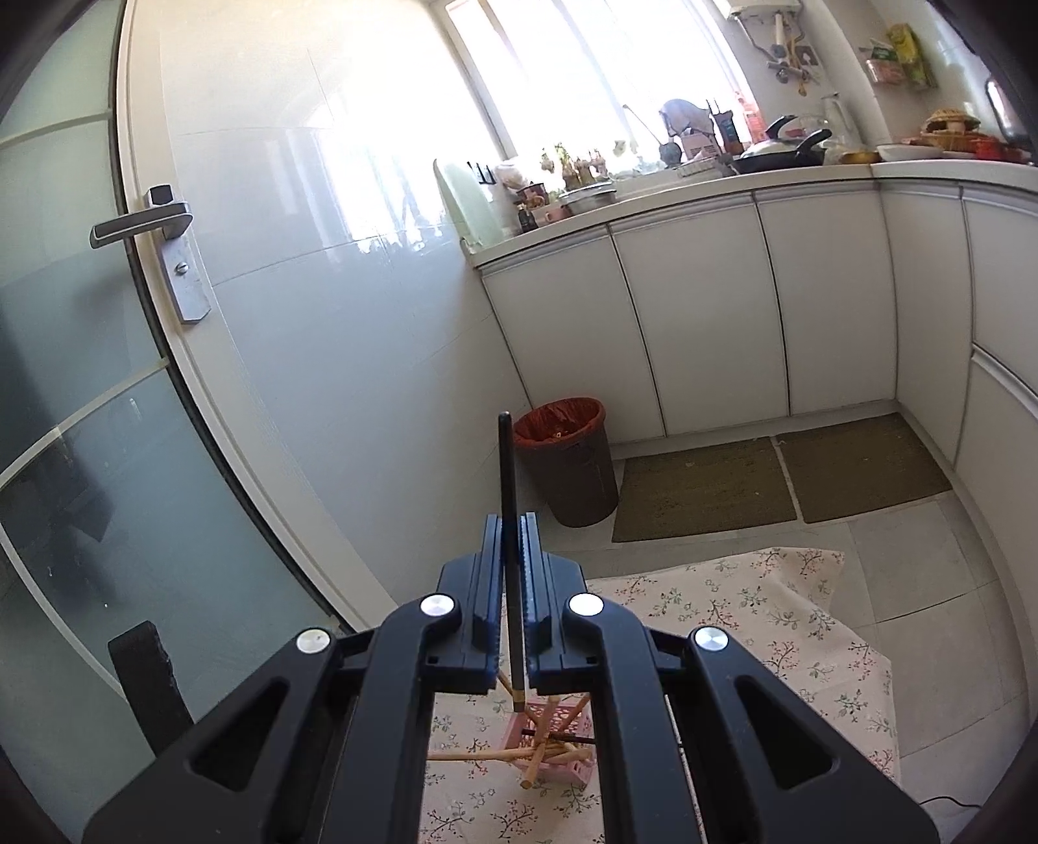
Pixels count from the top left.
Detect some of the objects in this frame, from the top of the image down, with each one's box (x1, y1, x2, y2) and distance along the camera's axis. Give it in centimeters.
white kitchen cabinet: [613, 194, 788, 435], 90.5 cm
white kitchen cabinet: [483, 227, 664, 442], 110.7 cm
brown trash can: [514, 397, 618, 527], 97.0 cm
green floor mat: [612, 438, 796, 542], 97.4 cm
pink plastic basket: [501, 697, 596, 788], 32.7 cm

